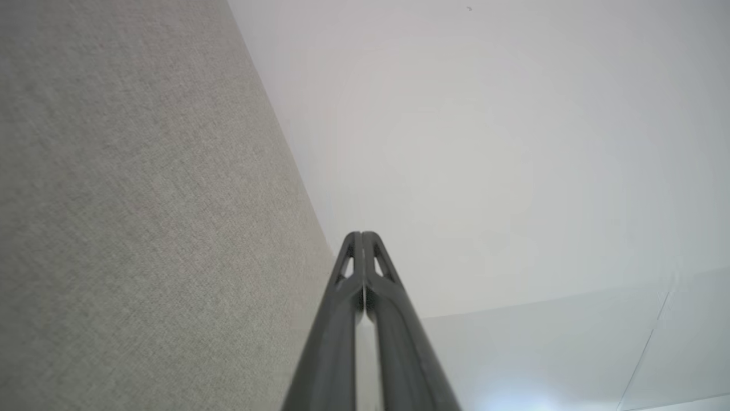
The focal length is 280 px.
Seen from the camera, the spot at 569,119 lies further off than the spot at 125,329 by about 37.2 centimetres.
